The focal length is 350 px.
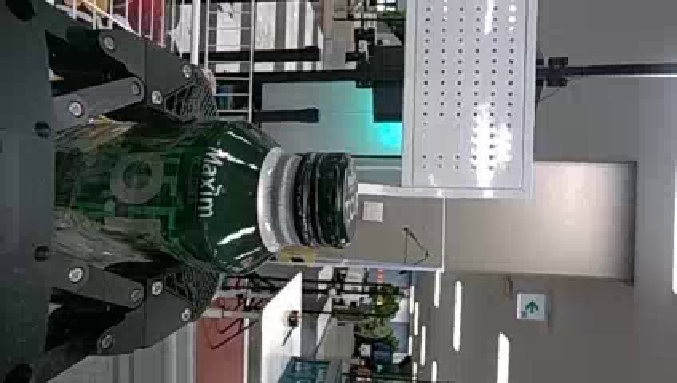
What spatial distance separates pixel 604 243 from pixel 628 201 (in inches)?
11.02

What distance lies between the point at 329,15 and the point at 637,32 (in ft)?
16.707

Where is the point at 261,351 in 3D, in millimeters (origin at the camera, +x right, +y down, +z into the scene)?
(-310, 607, 1292)

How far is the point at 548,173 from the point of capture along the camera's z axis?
2.055 m

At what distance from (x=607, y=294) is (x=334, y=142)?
1.934 m

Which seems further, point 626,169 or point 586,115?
point 586,115

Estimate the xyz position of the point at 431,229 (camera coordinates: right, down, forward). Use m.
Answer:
(0.538, 0.238, 2.115)

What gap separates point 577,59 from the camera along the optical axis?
8.666ft

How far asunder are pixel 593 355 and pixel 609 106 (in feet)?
5.274

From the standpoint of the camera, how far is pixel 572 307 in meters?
2.387

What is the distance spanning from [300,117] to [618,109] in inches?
79.28

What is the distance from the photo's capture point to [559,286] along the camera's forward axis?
8.366 ft

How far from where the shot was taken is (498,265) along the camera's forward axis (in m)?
2.064

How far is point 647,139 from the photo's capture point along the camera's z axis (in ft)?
6.424

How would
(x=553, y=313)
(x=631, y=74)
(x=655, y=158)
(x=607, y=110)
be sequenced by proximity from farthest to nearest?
1. (x=553, y=313)
2. (x=607, y=110)
3. (x=655, y=158)
4. (x=631, y=74)

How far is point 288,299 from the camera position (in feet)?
5.186

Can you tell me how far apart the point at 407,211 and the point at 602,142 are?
1.399 m

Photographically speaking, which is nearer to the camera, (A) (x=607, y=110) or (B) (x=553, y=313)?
(A) (x=607, y=110)

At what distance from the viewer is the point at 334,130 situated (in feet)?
7.402

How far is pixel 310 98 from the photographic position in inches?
89.66

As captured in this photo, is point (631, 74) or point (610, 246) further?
point (610, 246)

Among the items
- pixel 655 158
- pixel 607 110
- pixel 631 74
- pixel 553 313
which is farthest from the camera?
pixel 553 313

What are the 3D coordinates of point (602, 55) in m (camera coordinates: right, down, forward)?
(1.799, -0.939, 2.385)
